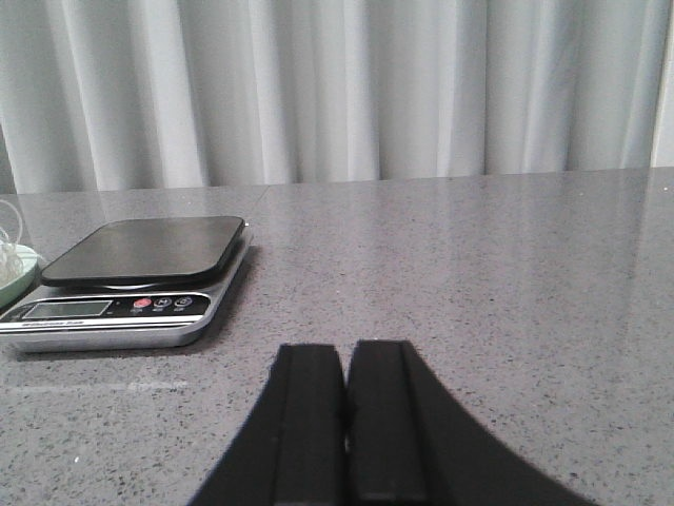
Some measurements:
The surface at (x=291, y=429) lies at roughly 8.0 centimeters from the camera.
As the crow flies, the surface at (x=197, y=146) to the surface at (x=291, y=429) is 75.5 centimeters.
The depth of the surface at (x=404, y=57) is 74.3 centimeters.
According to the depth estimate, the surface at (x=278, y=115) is 77.2 centimeters from the camera.
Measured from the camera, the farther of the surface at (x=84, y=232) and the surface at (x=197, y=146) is the surface at (x=197, y=146).
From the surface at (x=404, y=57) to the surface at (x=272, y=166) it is 25.0 centimeters.
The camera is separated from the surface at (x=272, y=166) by 79.6 centimeters.
